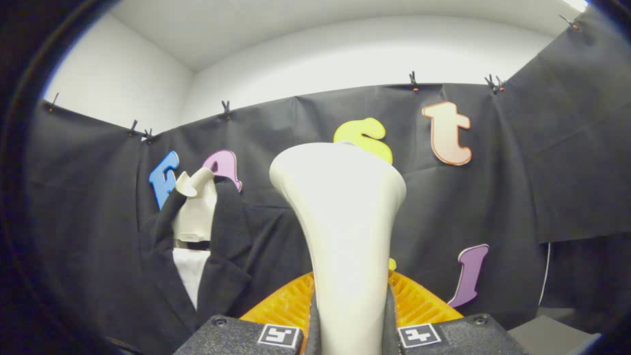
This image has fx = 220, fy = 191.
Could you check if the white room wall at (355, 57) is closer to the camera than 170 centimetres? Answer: yes
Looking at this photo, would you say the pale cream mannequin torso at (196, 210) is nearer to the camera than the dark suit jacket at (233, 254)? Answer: no
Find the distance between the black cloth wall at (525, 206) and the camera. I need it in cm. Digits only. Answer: 52.4
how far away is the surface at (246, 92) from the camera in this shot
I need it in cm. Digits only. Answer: 97.7
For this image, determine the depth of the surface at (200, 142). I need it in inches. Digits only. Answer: 32.2
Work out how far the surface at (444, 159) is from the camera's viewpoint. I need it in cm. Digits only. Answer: 64.7
